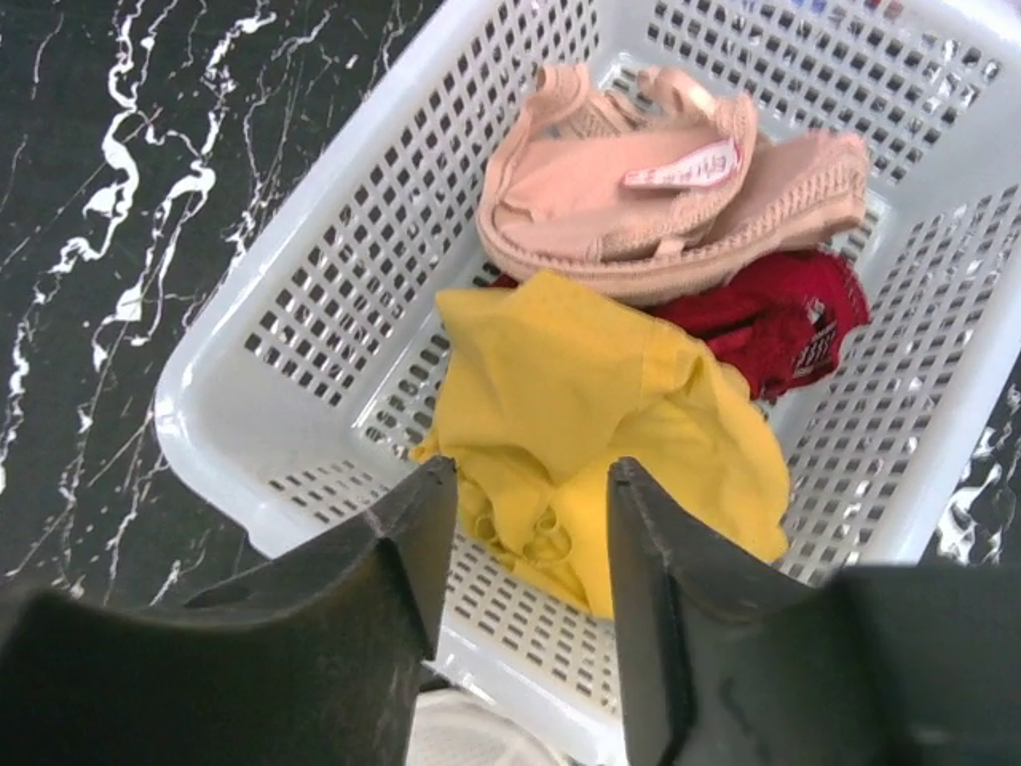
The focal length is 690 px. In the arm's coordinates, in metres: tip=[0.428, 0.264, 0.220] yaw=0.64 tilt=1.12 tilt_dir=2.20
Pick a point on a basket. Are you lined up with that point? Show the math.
Basket: at (307, 366)
Going straight down, the gripper lands at: (532, 519)
Gap right in the picture ≈ -0.097 m
Gap up in the picture ≈ 0.065 m
Picture right, in the arm's axes = (cos(yaw), sin(yaw)) = (cos(0.64), sin(0.64)) = (0.802, 0.597)
Picture up, in the arm's axes = (-sin(yaw), cos(yaw)) = (-0.597, 0.802)
Move = gap right × picture right + gap up × picture up = -0.097 × (0.802, 0.597) + 0.065 × (-0.597, 0.802) = (-0.117, -0.006) m
Goal = tip + move = (0.428, 0.264) + (-0.117, -0.006) = (0.311, 0.258) m
Distance to move = √((-0.117)² + (-0.006)²) = 0.117 m
Lined up (within 0.02 m)? 0.117 ≥ 0.02, so no
